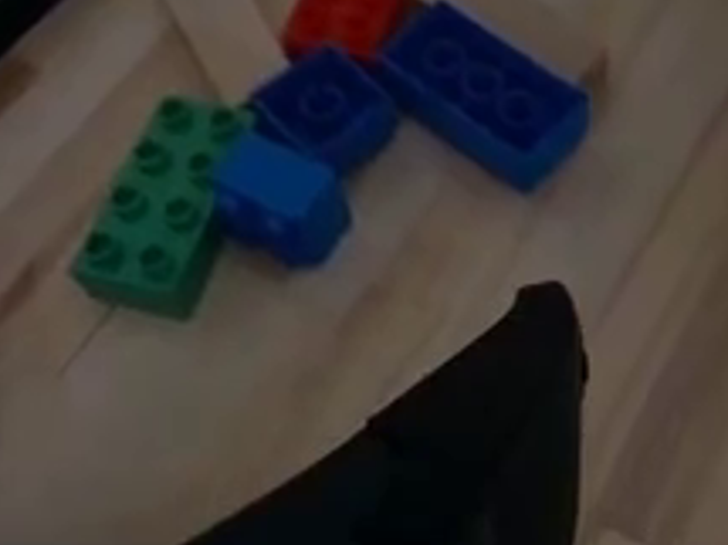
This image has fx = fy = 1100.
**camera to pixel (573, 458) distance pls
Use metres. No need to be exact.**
0.10

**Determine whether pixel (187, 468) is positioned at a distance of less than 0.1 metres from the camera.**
No.

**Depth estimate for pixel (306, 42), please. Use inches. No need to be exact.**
15

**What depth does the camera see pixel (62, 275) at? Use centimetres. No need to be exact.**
37

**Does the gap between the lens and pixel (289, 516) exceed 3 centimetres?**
Yes.

